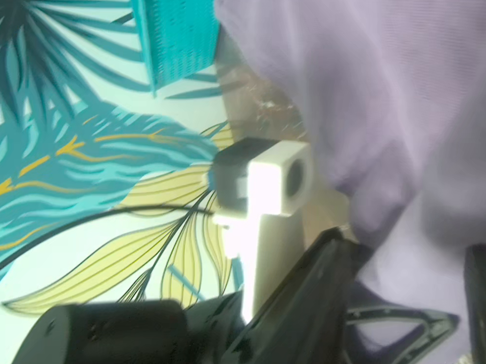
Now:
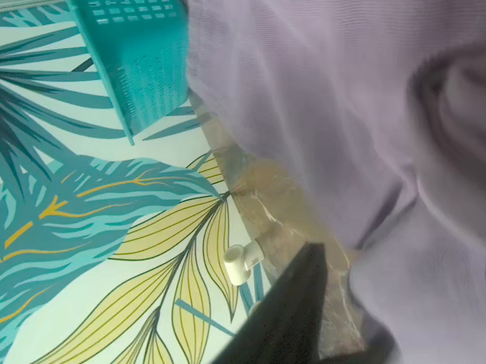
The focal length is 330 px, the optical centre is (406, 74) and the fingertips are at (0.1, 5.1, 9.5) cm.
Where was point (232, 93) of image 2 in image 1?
[252, 18]
